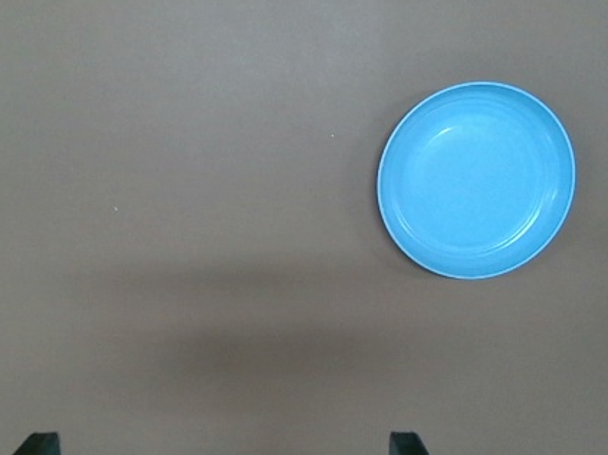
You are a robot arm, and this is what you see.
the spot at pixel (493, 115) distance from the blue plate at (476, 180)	7 centimeters
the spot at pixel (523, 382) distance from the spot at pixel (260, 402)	29 centimeters
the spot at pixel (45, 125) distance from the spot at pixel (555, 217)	53 centimeters
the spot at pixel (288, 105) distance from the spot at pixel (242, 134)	5 centimeters
